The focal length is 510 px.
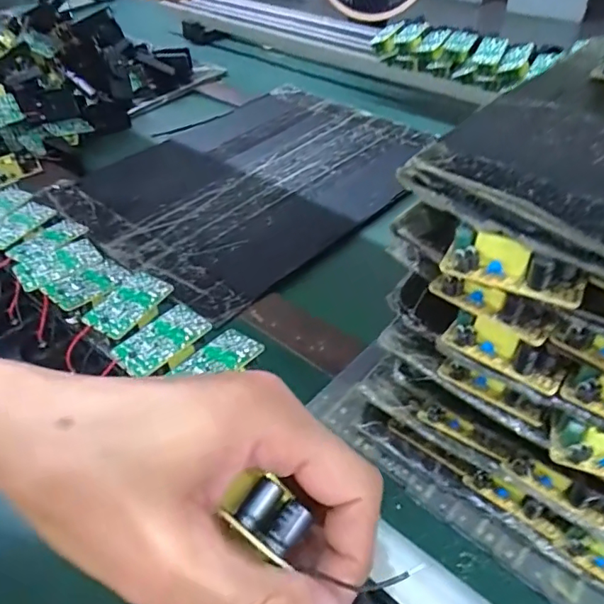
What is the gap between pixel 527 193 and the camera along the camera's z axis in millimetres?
236

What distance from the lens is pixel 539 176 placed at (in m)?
0.247

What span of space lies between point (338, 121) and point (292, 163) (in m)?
0.142

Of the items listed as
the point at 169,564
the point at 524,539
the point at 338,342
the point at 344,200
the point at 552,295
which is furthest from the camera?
the point at 344,200

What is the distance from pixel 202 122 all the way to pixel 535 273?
0.680m

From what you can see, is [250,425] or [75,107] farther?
[75,107]

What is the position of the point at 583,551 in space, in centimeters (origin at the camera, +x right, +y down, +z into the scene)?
(17.0, 15.0, 30.5)

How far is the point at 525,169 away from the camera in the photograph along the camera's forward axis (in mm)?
253

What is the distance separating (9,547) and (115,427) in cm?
28.5

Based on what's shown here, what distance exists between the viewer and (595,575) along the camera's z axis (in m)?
0.303

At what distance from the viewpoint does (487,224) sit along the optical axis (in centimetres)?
23.2

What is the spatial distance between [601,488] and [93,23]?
88.1 centimetres

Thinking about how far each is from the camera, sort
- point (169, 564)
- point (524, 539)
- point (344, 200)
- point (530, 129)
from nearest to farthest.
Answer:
point (169, 564)
point (530, 129)
point (524, 539)
point (344, 200)

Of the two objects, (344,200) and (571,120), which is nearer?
(571,120)

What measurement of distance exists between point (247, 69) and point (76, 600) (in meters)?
0.887

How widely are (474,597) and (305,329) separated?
27.1 cm

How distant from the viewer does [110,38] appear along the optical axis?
0.817 meters

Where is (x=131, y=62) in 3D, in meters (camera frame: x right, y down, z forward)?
(-0.283, -0.399, 0.840)

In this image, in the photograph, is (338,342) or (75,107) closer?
(338,342)

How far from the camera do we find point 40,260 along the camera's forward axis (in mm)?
424

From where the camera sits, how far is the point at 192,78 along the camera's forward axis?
0.899 meters

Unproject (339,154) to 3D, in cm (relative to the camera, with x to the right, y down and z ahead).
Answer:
(5.3, -20.4, 70.3)

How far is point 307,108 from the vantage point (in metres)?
0.820
